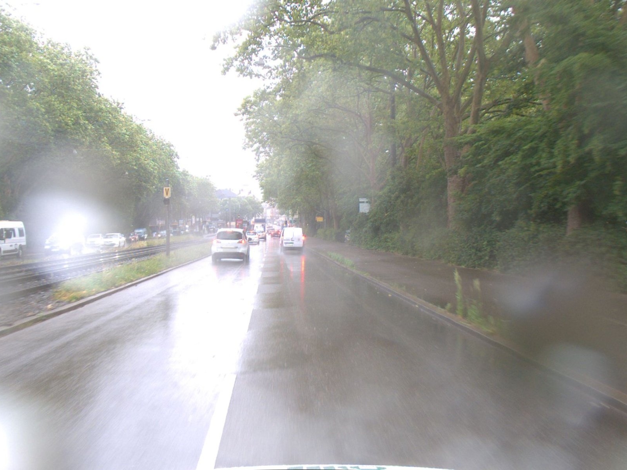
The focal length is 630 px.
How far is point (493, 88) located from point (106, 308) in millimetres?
20991

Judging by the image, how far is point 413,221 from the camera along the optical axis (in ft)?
107

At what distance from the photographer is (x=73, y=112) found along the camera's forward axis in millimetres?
53665

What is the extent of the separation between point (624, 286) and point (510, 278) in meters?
4.32

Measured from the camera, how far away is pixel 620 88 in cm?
1243

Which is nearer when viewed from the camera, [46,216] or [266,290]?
[266,290]

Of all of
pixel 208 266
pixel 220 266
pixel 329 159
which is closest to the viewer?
pixel 208 266

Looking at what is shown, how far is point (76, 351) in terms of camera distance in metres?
7.93

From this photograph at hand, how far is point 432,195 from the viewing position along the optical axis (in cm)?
3128

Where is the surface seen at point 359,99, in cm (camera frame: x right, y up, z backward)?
(340, 955, -4668)

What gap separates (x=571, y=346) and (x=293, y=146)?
50.6m

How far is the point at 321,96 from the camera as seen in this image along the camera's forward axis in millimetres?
39758

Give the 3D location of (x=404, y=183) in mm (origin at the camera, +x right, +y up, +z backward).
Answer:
(4962, 2677, -34680)

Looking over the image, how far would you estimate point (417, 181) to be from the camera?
33.8 m

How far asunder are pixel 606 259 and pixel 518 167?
283 cm

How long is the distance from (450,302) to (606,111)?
469 centimetres

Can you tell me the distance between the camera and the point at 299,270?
44713 mm

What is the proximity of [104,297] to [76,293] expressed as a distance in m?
0.68

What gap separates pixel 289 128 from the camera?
50.3 m

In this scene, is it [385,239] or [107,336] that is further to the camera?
[385,239]

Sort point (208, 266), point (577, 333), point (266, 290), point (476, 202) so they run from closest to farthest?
point (577, 333), point (266, 290), point (476, 202), point (208, 266)

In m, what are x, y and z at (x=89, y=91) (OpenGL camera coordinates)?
(-21.94, 13.43, -61.61)
